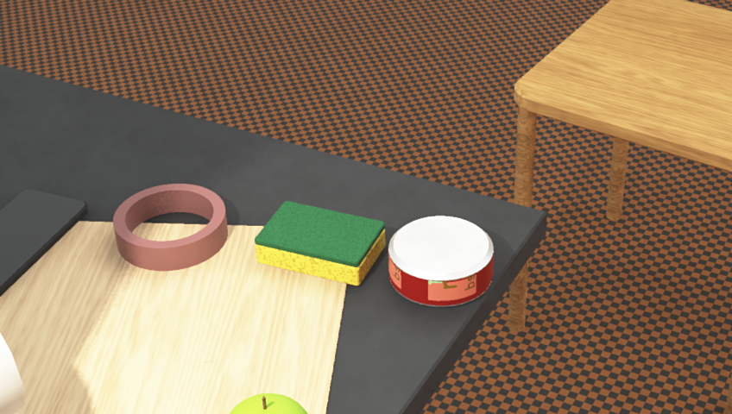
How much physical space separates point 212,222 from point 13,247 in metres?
0.173

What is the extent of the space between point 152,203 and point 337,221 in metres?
0.174

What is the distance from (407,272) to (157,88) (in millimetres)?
1911

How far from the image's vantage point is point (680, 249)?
7.329ft

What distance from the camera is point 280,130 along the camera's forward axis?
8.591 ft

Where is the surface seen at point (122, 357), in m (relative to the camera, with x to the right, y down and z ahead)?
(-0.187, 0.116, 0.943)

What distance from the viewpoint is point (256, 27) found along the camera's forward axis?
9.922ft

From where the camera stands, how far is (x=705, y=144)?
1.669 meters

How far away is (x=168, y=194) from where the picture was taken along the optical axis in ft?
3.573

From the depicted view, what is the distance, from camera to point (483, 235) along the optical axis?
3.285 ft

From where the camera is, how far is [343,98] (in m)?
2.722

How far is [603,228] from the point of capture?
7.531 ft

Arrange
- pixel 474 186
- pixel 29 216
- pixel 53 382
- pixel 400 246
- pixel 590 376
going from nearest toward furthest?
pixel 53 382 → pixel 400 246 → pixel 29 216 → pixel 590 376 → pixel 474 186

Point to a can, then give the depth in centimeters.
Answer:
[440,261], 97.5 centimeters

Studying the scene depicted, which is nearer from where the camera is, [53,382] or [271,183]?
[53,382]

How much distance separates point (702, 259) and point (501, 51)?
33.99 inches

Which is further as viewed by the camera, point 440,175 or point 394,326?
point 440,175

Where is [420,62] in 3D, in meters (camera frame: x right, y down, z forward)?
(0.127, -0.335, 2.849)
